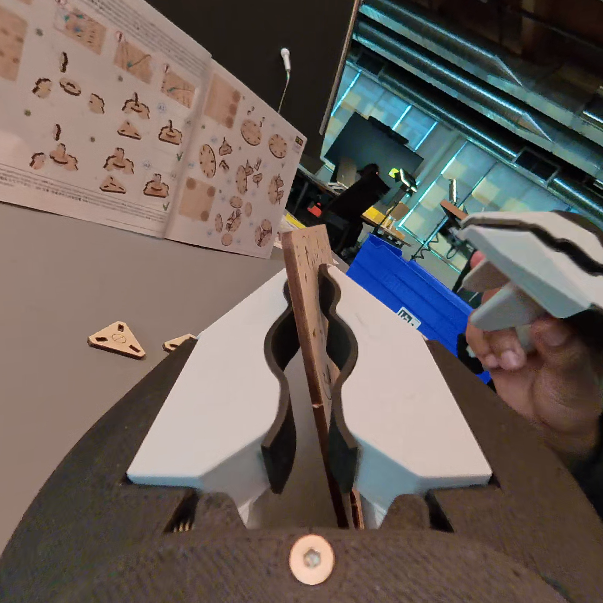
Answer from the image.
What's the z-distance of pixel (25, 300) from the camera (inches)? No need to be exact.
approx. 8 inches
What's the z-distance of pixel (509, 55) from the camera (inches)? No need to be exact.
approx. 168 inches
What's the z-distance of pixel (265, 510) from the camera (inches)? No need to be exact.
approx. 7 inches
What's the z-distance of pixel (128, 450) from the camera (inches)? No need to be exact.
approx. 3 inches
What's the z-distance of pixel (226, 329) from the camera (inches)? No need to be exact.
approx. 4 inches
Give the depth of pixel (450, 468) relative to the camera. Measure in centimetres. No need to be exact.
approx. 6 centimetres
